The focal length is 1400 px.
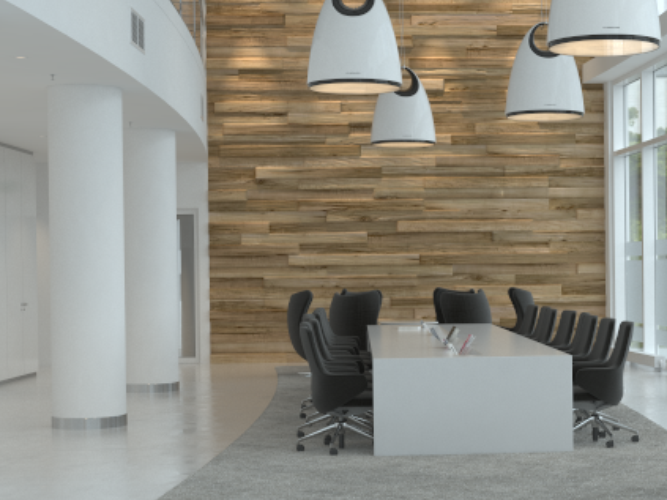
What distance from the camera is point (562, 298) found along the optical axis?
21.6 meters

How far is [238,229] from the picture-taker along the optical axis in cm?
2184

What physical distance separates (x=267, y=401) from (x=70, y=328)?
9.92ft

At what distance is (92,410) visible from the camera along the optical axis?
507 inches

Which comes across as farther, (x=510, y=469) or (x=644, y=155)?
(x=644, y=155)

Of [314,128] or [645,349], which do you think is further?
[314,128]

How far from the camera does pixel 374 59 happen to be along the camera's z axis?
41.6 ft

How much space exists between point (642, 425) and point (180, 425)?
422 centimetres

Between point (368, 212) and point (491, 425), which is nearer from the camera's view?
point (491, 425)

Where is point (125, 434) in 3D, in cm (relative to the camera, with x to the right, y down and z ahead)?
(-179, 160, 1238)

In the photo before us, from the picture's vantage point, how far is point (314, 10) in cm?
2184

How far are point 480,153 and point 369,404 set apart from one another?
455 inches

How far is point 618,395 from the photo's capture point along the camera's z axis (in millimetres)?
10706

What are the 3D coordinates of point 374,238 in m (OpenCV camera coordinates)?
(0.65, -0.17, 21.77)

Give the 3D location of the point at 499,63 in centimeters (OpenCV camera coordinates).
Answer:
(257, -289, 2166)

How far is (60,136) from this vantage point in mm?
12947

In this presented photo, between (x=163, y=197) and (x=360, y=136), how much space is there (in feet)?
18.6

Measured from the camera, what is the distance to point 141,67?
12.9m

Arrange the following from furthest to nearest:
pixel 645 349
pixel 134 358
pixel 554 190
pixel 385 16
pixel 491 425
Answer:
pixel 554 190
pixel 645 349
pixel 134 358
pixel 385 16
pixel 491 425

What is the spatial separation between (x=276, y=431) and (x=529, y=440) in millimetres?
2660

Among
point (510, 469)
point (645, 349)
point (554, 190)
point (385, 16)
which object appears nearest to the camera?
point (510, 469)

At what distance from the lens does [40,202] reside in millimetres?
22062

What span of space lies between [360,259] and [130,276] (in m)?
5.73
